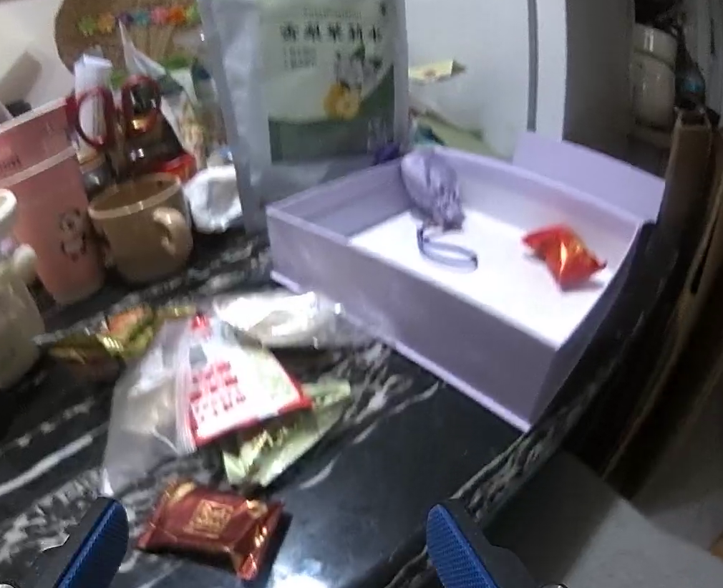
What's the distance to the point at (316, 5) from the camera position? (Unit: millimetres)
325 millimetres
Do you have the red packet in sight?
Yep
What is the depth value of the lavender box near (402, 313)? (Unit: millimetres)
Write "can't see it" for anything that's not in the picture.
258 millimetres
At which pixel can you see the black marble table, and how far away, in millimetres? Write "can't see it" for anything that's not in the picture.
(359, 500), 188 millimetres
